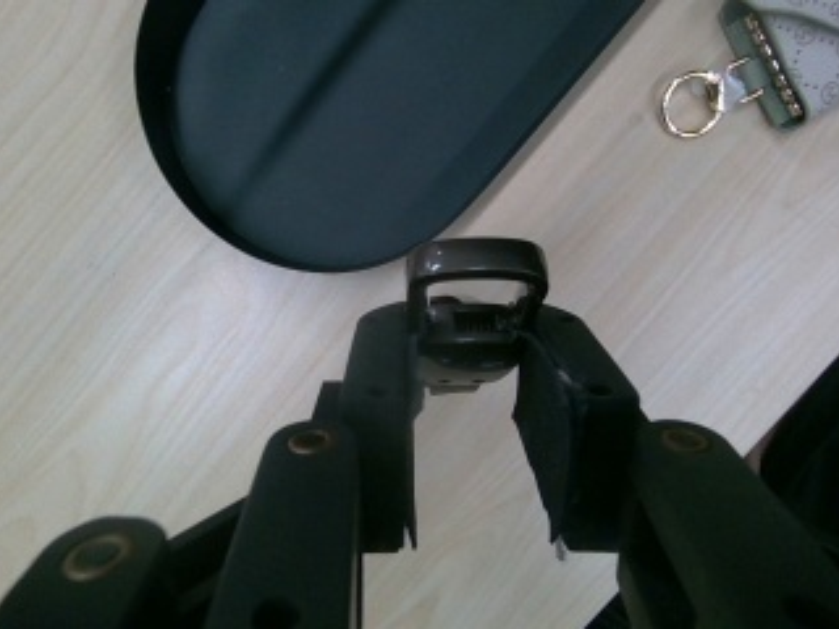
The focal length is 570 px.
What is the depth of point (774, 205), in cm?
26.6
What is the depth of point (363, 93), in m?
0.256
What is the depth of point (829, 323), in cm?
27.3
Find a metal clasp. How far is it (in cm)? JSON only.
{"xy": [724, 93], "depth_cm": 25.3}
